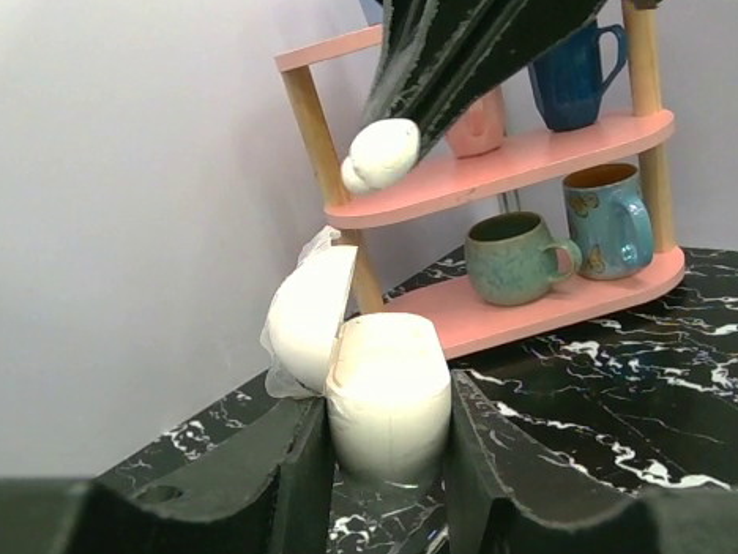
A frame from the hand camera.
the spot at (546,67) distance from viewpoint (cm) ... 67.9
the spot at (480,455) range from camera (cm) ... 9.0
farther from viewpoint the spot at (278,251) vs the spot at (648,3) ... spot at (278,251)
estimated 3D distance, the spot at (546,67) to the spot at (470,322) (cm) ... 29.6
camera-to-spot at (216,403) distance (cm) ... 76.9
camera range to the spot at (182,32) (cm) ... 69.4
